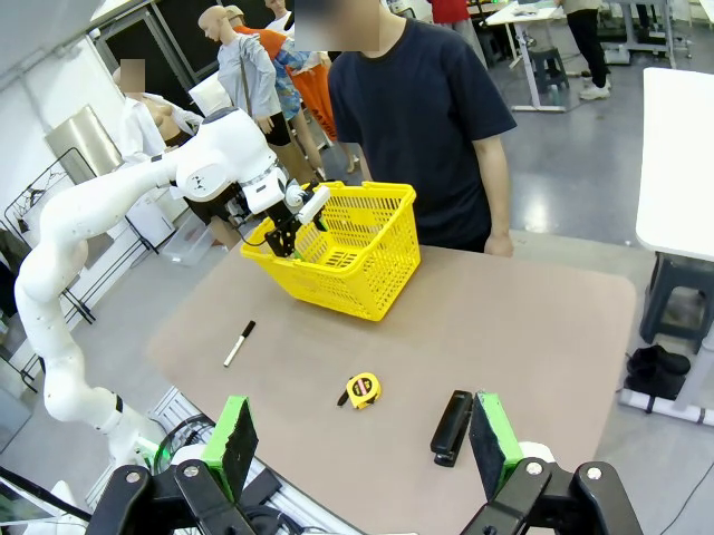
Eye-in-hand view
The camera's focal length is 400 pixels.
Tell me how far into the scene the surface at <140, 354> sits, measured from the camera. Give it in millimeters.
about 2734 mm
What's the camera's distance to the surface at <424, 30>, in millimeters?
about 755 mm
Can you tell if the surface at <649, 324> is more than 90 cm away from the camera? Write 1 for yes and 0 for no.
1
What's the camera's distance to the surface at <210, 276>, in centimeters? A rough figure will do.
about 126 cm
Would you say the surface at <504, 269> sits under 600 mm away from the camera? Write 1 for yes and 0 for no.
0
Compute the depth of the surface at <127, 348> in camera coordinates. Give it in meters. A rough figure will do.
about 2.87 m
